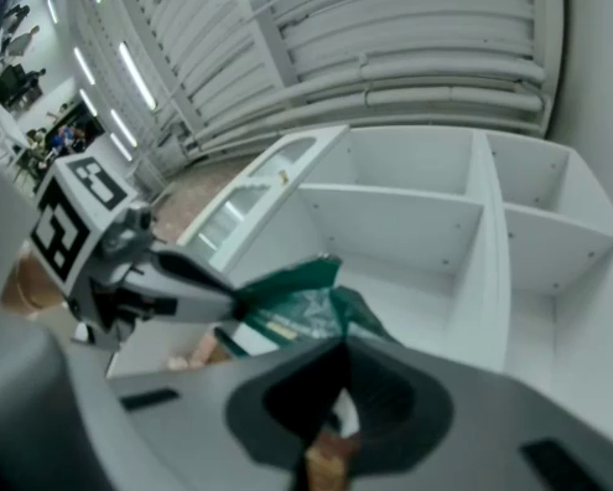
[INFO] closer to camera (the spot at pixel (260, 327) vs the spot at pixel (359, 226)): the spot at pixel (260, 327)
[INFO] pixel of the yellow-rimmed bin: not visible
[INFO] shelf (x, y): (439, 221)
